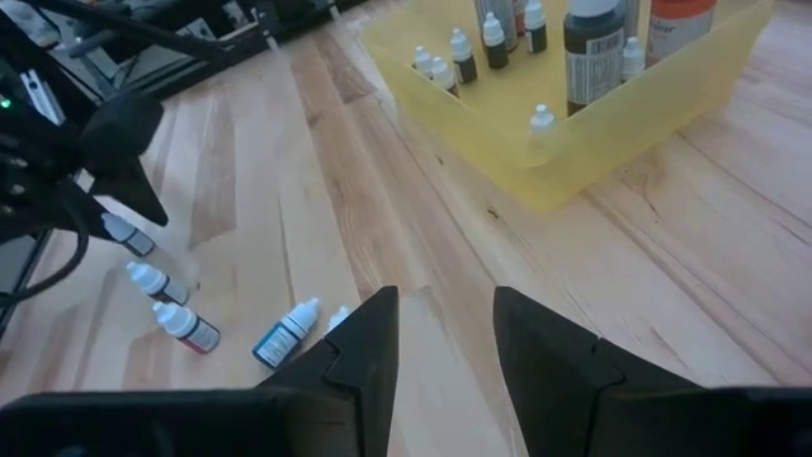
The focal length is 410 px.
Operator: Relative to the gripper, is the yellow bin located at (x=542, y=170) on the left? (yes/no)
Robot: No.
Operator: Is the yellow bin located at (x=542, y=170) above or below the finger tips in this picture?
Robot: The yellow bin located at (x=542, y=170) appears above the finger tips in the picture.
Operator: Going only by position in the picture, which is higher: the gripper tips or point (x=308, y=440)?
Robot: The gripper tips are higher in the picture.
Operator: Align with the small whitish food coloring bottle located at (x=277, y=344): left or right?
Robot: Pretty sure it's left.
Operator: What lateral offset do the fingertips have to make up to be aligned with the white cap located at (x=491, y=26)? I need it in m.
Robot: My estimate is 0.062 m right.
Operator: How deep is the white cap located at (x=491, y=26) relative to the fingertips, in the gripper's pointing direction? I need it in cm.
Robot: 30.8 cm or so.
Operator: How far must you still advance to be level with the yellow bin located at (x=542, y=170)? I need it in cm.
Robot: Around 13.6 cm forward.
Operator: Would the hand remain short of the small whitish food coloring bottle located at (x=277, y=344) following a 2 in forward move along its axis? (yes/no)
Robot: Yes.
